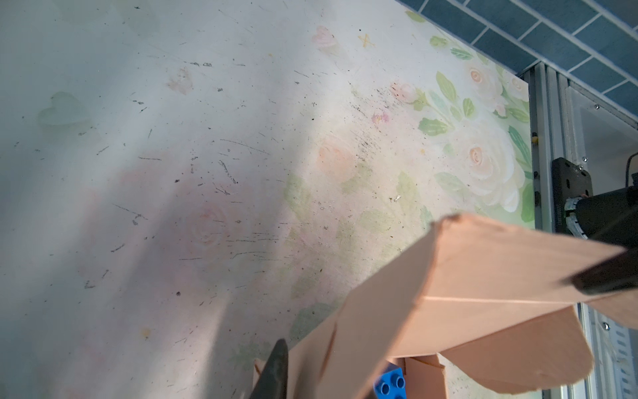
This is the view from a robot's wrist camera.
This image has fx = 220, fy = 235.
[INFO] depth of the lid at (483, 269) (cm): 6
[INFO] measured depth of the spot at pixel (203, 236) (cm): 21
[INFO] the lid at (483, 269) → the spot at pixel (570, 176) length (cm): 48
